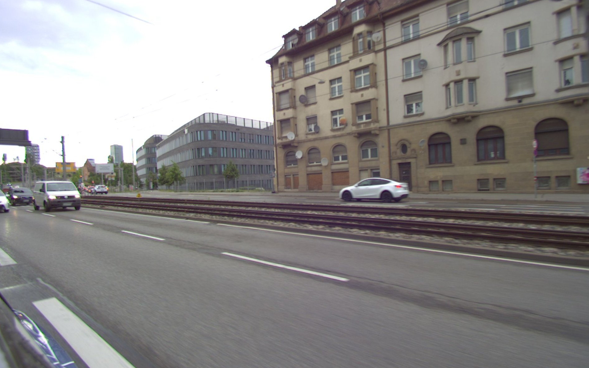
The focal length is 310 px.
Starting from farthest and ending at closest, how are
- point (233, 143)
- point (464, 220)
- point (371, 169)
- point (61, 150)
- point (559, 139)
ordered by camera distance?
point (233, 143) → point (61, 150) → point (371, 169) → point (559, 139) → point (464, 220)

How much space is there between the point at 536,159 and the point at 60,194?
108 ft

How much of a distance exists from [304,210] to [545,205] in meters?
12.1

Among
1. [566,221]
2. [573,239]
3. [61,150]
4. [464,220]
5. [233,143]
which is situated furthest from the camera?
[233,143]

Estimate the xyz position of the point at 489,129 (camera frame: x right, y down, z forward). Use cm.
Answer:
(1490, -406, 2404)

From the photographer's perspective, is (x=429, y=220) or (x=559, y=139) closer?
(x=429, y=220)

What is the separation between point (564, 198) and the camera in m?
19.5

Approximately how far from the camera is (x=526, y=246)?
638 centimetres

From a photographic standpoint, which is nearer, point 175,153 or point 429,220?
point 429,220

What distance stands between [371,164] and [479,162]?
8959mm

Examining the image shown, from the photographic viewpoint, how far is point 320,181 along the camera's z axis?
34.2 meters

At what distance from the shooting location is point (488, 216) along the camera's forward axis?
34.3 feet

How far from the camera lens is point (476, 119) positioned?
24.3m

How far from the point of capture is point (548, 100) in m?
21.5

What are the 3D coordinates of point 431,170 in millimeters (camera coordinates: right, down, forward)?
(11563, -1134, 26624)

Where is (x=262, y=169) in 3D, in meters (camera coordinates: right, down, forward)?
(-7.98, -3.61, 77.65)

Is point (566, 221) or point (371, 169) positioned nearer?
point (566, 221)

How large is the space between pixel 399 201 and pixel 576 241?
1236 centimetres

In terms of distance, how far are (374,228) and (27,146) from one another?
35203 mm

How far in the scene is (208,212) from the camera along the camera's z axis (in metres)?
16.5

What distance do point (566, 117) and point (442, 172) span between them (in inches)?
330

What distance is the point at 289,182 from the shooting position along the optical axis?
37042mm

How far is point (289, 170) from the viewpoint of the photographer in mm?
36708
